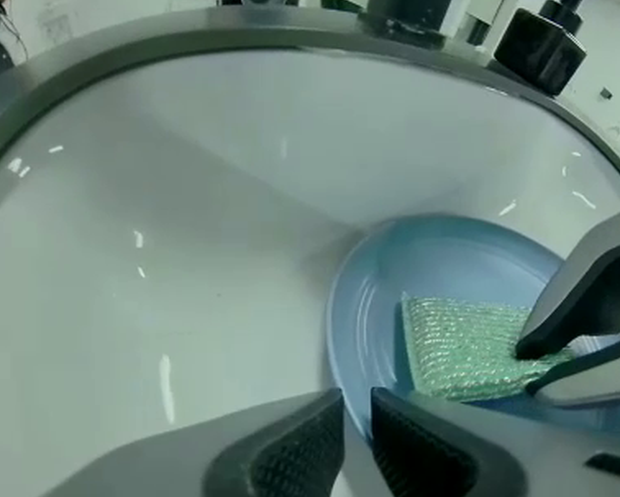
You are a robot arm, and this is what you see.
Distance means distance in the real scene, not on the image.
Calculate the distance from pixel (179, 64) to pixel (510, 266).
My estimate is 242 mm.

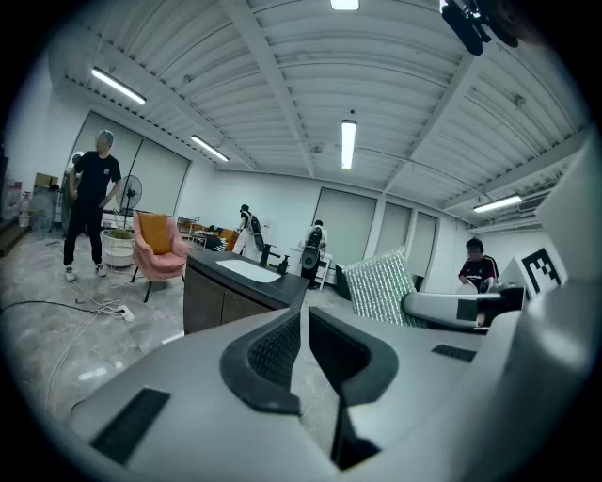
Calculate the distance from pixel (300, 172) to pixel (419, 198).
My estimate is 3150 mm.

